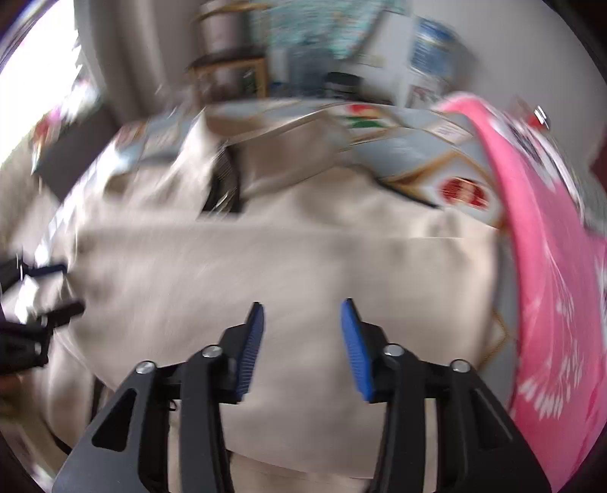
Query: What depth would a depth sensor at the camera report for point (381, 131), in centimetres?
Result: Approximately 29.1 centimetres.
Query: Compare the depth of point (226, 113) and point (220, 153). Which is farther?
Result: Point (226, 113).
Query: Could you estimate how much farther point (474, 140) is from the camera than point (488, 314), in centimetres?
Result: Approximately 11.5 centimetres.
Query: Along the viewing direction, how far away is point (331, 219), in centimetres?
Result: Approximately 19.7 centimetres.
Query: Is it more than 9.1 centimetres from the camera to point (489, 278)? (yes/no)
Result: Yes.
